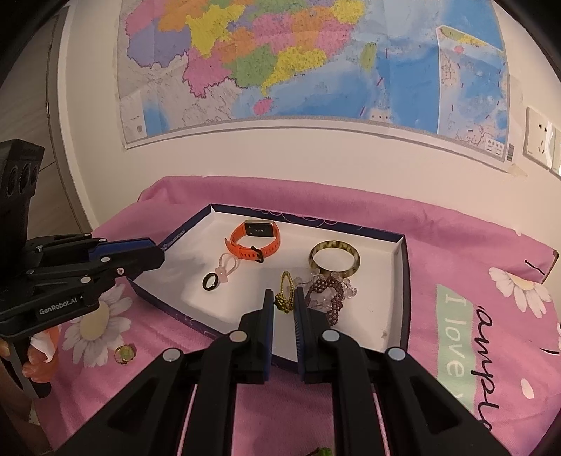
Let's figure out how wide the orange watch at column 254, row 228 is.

~0.068 m

